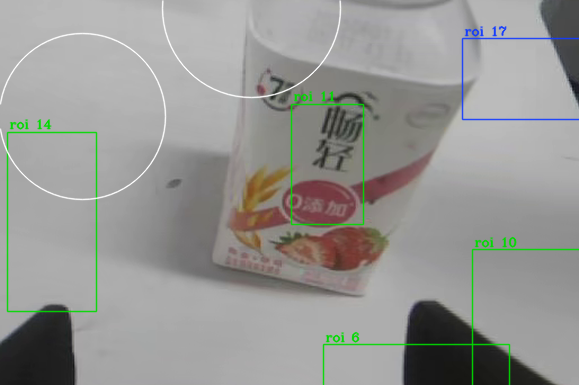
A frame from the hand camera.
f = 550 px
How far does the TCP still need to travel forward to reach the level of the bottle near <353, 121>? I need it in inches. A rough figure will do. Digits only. 1
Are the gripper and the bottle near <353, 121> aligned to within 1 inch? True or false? False
